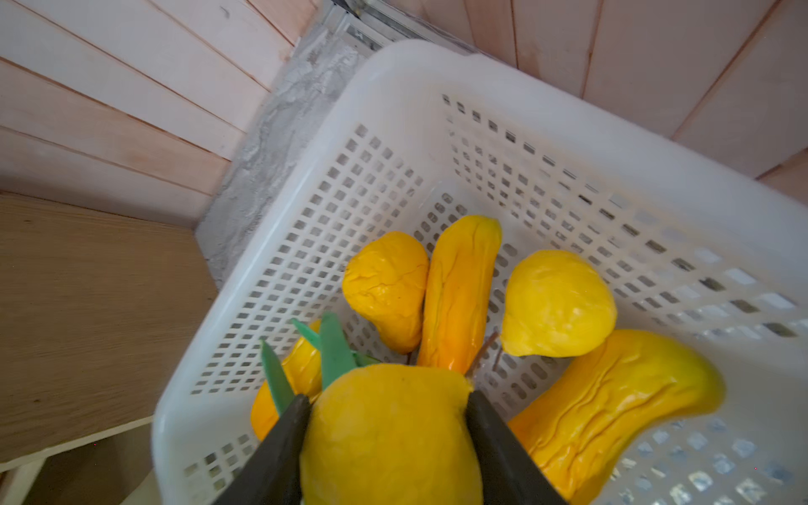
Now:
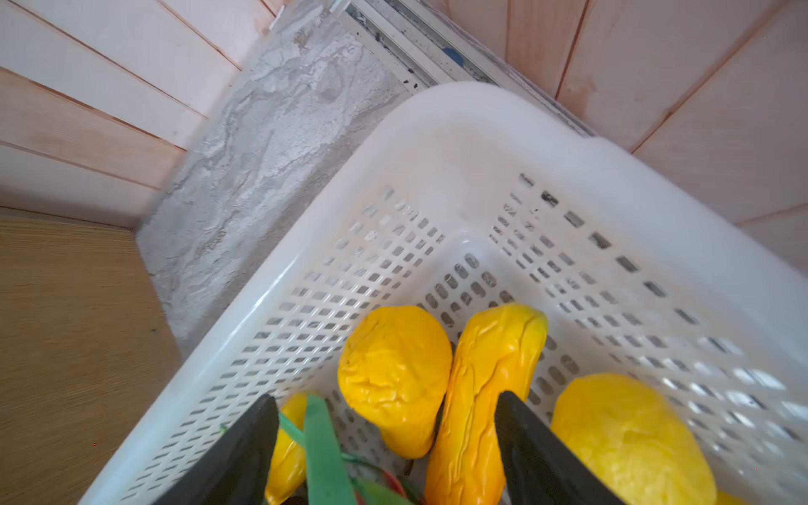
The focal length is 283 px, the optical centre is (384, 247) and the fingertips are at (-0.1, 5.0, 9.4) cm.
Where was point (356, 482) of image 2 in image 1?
[356, 355]
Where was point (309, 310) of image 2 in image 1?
[317, 233]
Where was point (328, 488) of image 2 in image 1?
[335, 356]
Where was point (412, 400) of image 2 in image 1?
[391, 283]
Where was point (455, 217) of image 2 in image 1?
[426, 160]
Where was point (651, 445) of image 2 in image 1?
[555, 276]
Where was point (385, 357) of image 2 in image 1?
[371, 256]
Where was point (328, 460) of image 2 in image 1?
[335, 342]
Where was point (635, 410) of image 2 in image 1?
[548, 258]
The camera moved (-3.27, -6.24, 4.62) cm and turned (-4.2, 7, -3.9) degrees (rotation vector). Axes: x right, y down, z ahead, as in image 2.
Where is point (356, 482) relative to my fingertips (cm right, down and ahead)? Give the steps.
In image 1: (356, 355)
Lens distortion: small
With the camera's turn undone = (356, 355) rotated by (4.2, -7, 3.9) degrees = (315, 331)
Shift in y = 331 - 482 = -151 px
Pixels from centre = 331 - 247 = 84 px
Depth = (focal length × move down - pixels from centre × move ahead) / shift = (283 × (-6.24) - 84 × 4.62) / (-151) = (-1765.92 - 388.08) / (-151) = -2154 / (-151) = 14.3 cm
Right of the camera ≈ -1.4 cm
Down from the camera ≈ 11.1 cm
Offset = (right, down, depth) - fingertips = (-1.4, 11.1, 14.3) - (-0.1, 5.0, 9.4) = (-1.3, 6.1, 4.9) cm
Between the fingers? no
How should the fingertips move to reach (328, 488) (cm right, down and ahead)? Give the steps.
In image 1: (335, 356)
Lens distortion: small
With the camera's turn undone = (335, 356) rotated by (4.2, -7, 3.9) degrees = (293, 331)
Shift in y = 331 - 488 = -157 px
Pixels from centre = 331 - 247 = 84 px
Depth = (focal length × move down - pixels from centre × move ahead) / shift = (283 × (-6.24) - 84 × 4.62) / (-157) = (-1765.92 - 388.08) / (-157) = -2154 / (-157) = 13.7 cm
Right of the camera ≈ -2.7 cm
Down from the camera ≈ 10.9 cm
Offset = (right, down, depth) - fingertips = (-2.7, 10.9, 13.7) - (-0.1, 5.0, 9.4) = (-2.6, 5.9, 4.3) cm
Between the fingers? no
